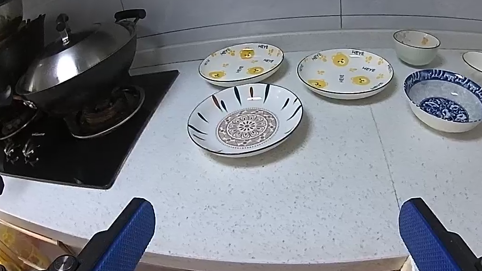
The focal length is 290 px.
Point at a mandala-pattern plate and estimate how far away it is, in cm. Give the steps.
Pixel: (245, 119)
Edge pixels: (187, 132), (302, 109)
Size in the image = √((302 - 187)² + (132 - 109)²) = 117 px
Actual size ≈ 19.1 cm
Depth = focal length · actual size / size in the image = 290 · 19.1 / 117 = 47.3 cm
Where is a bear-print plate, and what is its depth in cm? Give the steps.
Pixel: (241, 63)
Edge pixels: (198, 70), (283, 56)
Size in the image = √((283 - 198)² + (70 - 56)²) = 86 px
Actual size ≈ 20.0 cm
Depth = focal length · actual size / size in the image = 290 · 20.0 / 86 = 67.4 cm
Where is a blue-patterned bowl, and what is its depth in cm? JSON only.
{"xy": [448, 107], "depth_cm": 46.7}
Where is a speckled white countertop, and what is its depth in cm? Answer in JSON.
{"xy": [319, 191], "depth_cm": 37.0}
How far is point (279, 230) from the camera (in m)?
0.330
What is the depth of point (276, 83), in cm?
61.1
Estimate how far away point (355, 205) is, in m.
0.344
